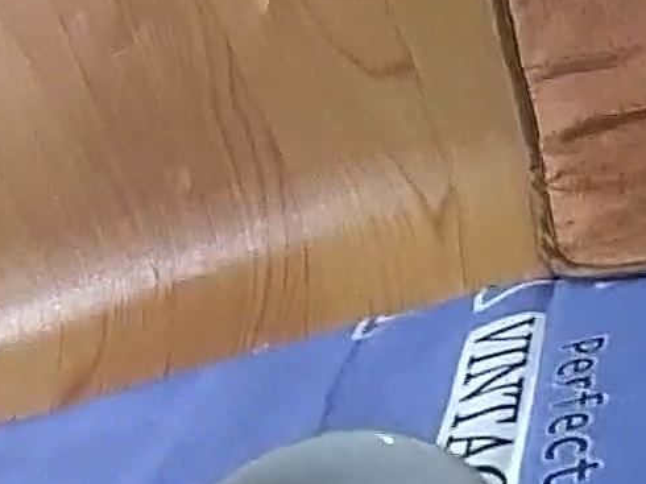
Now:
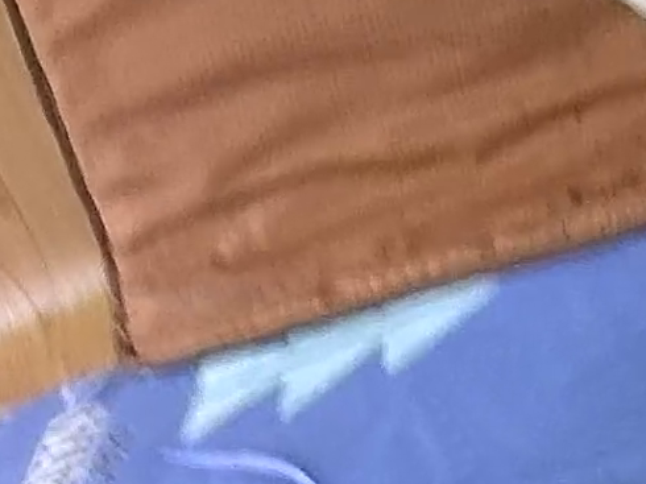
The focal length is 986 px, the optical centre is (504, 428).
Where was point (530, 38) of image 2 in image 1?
out of view
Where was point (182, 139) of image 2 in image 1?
out of view
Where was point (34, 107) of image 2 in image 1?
out of view
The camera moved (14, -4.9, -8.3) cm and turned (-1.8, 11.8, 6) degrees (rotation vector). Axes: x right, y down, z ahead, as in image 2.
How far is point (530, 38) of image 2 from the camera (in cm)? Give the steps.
In image 1: out of view, so can't triangulate
Depth ≈ 51.1 cm
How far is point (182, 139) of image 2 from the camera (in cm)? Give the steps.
In image 1: out of view, so can't triangulate
Depth ≈ 51.7 cm
